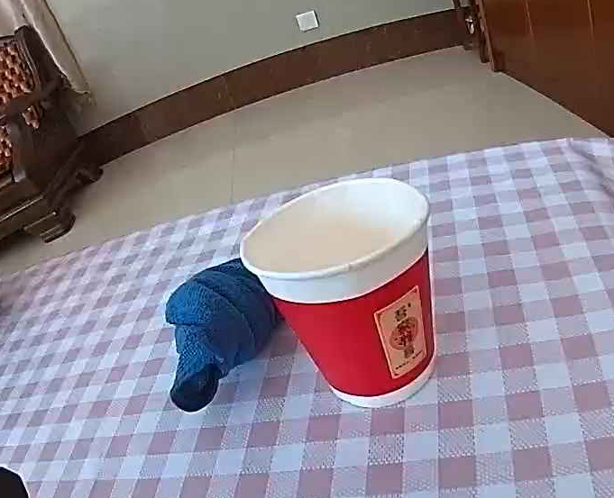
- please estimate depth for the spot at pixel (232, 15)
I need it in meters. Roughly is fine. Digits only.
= 2.35
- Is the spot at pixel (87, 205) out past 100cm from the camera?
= Yes.
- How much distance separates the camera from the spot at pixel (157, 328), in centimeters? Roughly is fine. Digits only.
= 35
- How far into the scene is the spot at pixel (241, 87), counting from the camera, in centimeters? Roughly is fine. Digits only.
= 252
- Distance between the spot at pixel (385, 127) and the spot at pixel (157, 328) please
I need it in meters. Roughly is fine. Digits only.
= 1.55
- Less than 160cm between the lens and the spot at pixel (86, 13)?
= No.
